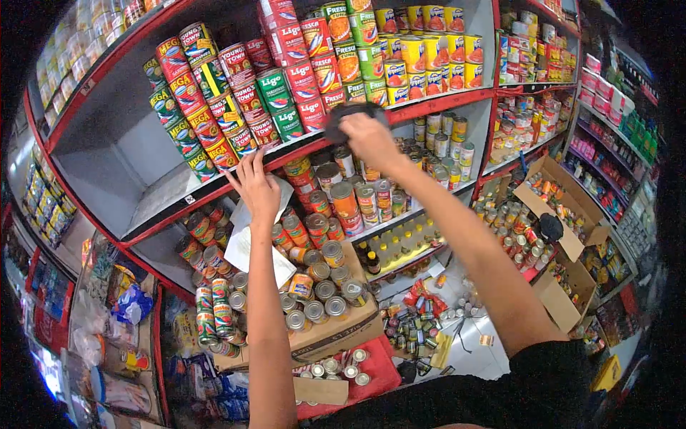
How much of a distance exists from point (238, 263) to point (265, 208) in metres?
0.302

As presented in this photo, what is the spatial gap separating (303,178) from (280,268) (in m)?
0.267

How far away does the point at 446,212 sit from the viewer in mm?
332

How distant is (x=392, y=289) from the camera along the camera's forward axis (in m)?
1.376

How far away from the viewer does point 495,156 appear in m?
0.785

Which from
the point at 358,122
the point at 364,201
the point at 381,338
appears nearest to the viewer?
the point at 358,122

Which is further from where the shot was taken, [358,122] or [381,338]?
[381,338]

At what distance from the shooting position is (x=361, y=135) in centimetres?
37.1

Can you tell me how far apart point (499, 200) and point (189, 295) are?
166.2cm

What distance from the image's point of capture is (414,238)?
102.6 cm

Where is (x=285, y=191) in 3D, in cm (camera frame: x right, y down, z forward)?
(-15.6, -6.2, 61.7)

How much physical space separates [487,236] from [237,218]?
25.93 inches

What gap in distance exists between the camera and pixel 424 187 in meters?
0.352

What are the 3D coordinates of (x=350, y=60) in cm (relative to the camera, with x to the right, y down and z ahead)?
(2.0, -30.4, 36.0)

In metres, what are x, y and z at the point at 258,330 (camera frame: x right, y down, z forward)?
(-0.127, 0.184, 0.292)

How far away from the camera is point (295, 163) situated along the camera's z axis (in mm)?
610

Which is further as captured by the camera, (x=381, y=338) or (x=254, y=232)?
(x=381, y=338)

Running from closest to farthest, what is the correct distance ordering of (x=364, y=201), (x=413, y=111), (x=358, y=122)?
(x=358, y=122)
(x=413, y=111)
(x=364, y=201)

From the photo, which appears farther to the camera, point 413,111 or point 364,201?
point 364,201

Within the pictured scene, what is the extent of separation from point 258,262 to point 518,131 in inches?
44.51

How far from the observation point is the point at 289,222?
0.629 m

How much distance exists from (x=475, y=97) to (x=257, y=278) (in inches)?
27.34

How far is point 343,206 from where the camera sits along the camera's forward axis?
629 millimetres
